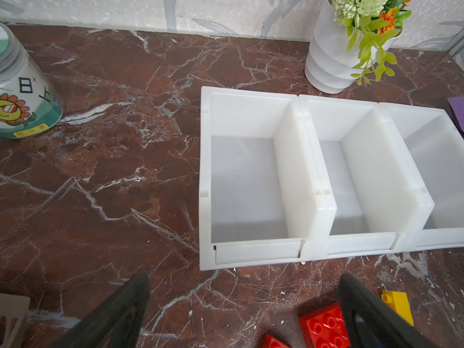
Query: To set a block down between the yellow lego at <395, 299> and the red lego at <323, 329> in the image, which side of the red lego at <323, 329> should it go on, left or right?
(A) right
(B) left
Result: A
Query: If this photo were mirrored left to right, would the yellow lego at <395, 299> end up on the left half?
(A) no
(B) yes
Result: B
